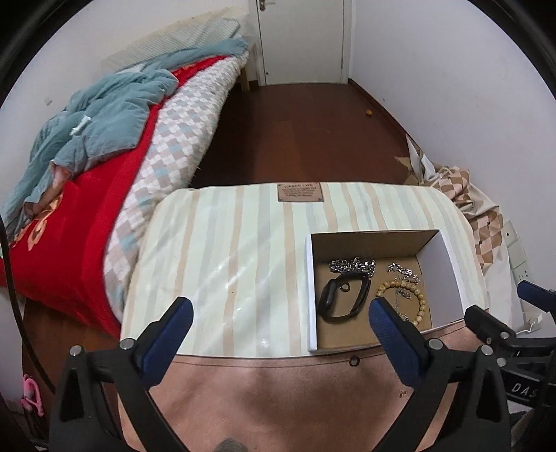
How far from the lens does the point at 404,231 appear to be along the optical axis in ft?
0.725

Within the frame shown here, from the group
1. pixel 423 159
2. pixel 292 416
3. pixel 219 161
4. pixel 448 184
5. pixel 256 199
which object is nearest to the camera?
pixel 292 416

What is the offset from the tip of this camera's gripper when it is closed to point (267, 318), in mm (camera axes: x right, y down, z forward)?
(-15, 66, 117)

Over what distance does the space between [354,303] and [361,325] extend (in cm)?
3.0

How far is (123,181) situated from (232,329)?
36.3cm

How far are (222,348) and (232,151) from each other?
3.744 feet

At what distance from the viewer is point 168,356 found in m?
0.073

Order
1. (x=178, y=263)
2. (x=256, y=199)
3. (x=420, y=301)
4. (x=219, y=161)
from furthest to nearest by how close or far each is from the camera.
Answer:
1. (x=219, y=161)
2. (x=256, y=199)
3. (x=178, y=263)
4. (x=420, y=301)

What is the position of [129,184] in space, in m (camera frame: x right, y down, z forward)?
(-0.308, -0.105, 0.349)

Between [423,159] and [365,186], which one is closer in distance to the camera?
[365,186]

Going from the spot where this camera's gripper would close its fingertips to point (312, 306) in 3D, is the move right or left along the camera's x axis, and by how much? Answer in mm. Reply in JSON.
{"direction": "right", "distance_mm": 30}

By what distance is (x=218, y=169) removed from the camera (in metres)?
1.075

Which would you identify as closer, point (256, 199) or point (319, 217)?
point (319, 217)

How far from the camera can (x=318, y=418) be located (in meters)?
0.177

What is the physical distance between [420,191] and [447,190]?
0.357m

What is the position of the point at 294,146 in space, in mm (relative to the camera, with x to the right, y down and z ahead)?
(87, -519, 1150)

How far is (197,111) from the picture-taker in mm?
556

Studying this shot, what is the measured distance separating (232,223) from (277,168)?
798 mm

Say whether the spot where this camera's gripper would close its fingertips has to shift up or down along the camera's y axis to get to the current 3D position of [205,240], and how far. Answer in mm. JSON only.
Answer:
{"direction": "up", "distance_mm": 29}

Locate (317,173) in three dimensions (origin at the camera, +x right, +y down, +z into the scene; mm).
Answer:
(189, -312, 1020)

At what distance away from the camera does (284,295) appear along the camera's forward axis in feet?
0.860

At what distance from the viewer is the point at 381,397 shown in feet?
0.593

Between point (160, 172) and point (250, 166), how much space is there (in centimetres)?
72.5

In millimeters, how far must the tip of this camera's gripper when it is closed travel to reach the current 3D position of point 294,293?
138

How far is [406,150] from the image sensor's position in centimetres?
112.3

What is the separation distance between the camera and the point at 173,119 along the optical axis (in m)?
0.505
